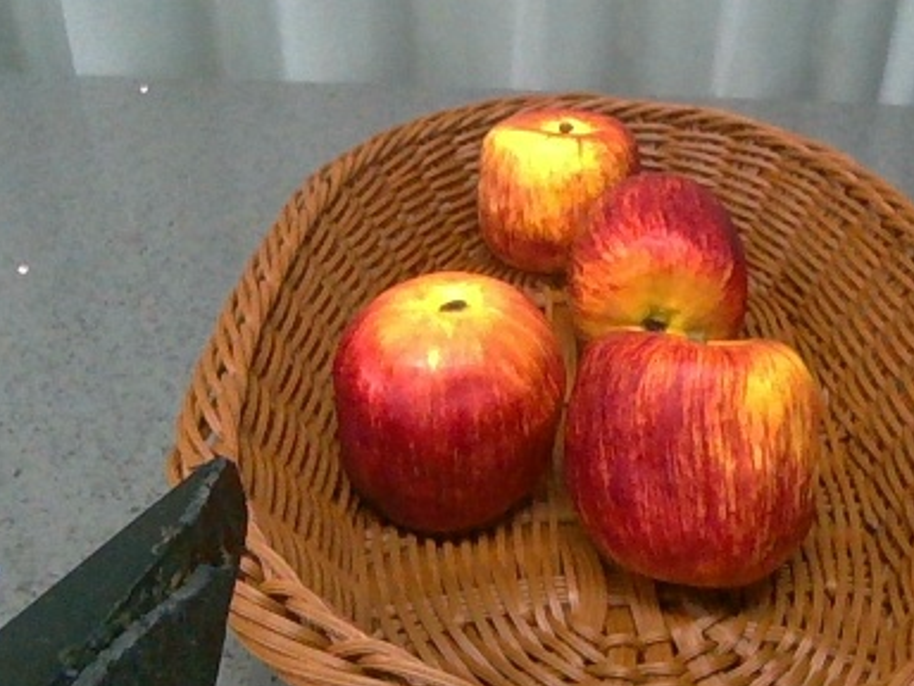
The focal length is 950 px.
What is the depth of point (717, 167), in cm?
43.4
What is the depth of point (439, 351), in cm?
25.9
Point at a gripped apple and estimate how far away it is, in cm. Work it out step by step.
Location: (451, 360)
Opposite edges: (448, 272), (448, 532)
Apparent size = 532 - 272 = 260 px
True size ~ 7.5 cm
Distance = focal length * true size / apparent size = 950 * 7.5 / 260 = 27.4 cm
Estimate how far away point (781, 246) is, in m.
0.41
